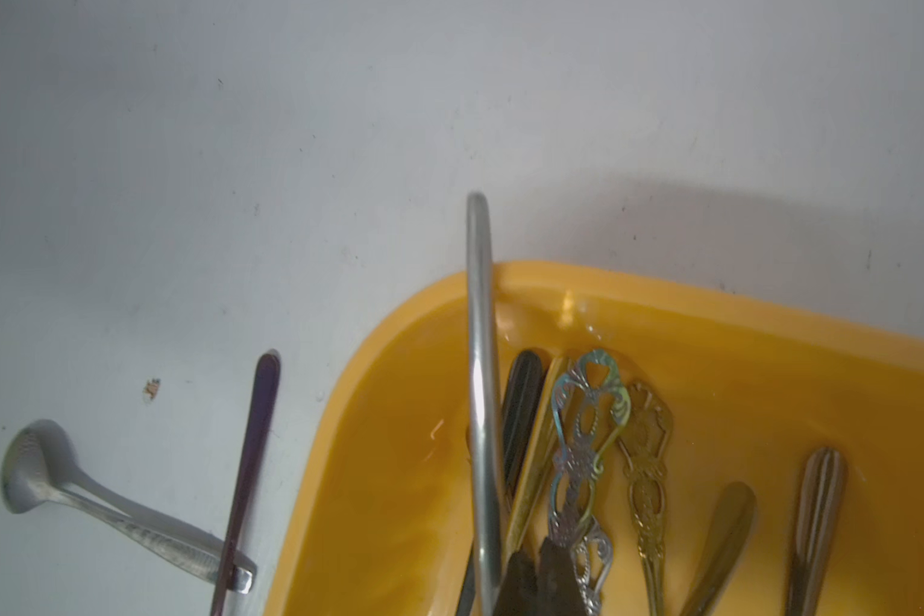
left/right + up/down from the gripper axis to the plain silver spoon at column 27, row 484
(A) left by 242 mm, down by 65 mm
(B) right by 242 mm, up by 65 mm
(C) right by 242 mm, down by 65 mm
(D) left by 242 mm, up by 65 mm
A
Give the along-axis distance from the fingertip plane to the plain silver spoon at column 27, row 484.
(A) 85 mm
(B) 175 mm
A
